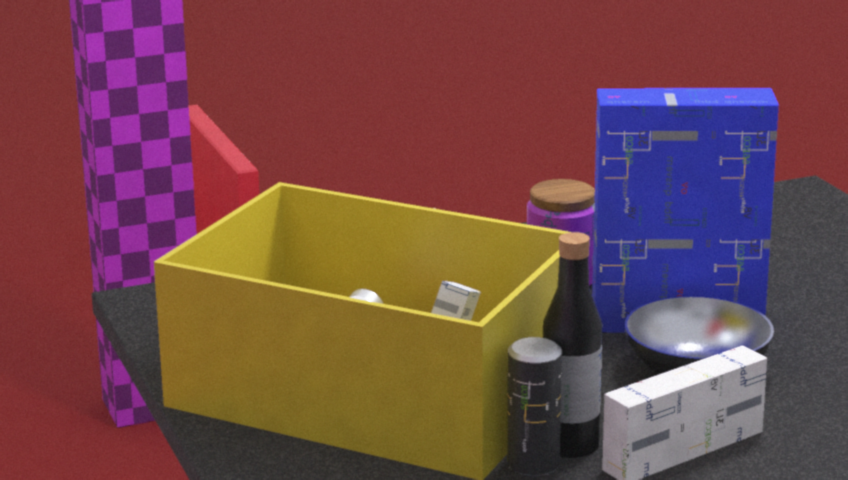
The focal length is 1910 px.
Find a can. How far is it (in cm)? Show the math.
Position in the image: (534, 407)
Opposite edges: (508, 406), (560, 407)
Apparent size = √((560 - 508)² + (407 - 406)²) = 52 px
Physical size ≈ 5.2 cm
Depth = focal length × physical size / apparent size = 1910 × 5.2 / 52 = 191.0 cm
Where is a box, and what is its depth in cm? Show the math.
Position in the image: (683, 413)
Opposite edges: (669, 371), (698, 455)
Apparent size = √((698 - 669)² + (455 - 371)²) = 89 px
Physical size ≈ 9.5 cm
Depth = focal length × physical size / apparent size = 1910 × 9.5 / 89 = 203.9 cm
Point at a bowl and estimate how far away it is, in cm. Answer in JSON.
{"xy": [693, 330], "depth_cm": 218.8}
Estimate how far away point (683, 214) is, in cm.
217.4
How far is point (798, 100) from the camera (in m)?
5.287
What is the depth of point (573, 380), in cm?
192.4
